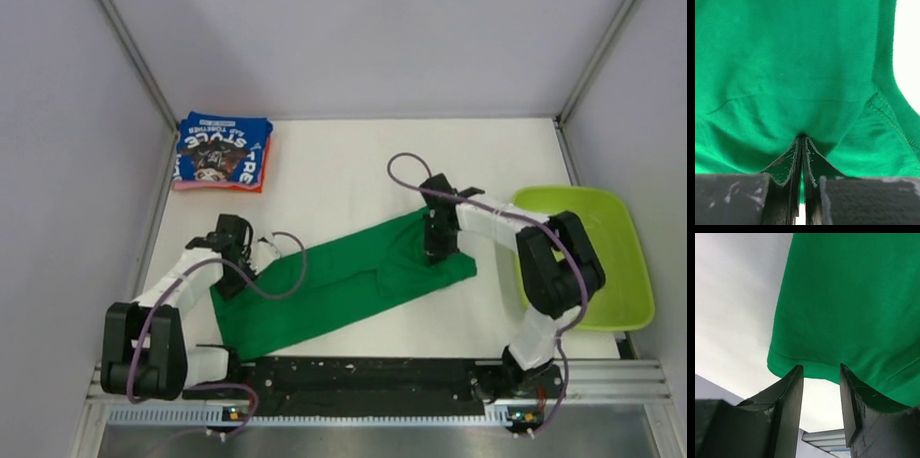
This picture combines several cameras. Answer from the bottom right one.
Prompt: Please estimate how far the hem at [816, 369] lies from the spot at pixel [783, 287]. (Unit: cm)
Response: 8.1 cm.

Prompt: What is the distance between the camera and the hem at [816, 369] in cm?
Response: 16.7 cm.

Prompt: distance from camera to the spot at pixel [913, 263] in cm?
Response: 8.7 cm.

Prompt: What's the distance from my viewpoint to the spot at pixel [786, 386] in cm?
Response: 9.7 cm.

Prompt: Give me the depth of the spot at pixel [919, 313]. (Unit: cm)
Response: 10.5 cm.

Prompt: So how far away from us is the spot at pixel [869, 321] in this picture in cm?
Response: 11.8 cm.

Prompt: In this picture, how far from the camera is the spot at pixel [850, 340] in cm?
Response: 13.4 cm.

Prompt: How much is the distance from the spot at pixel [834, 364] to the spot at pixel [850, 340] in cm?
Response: 3.3 cm.

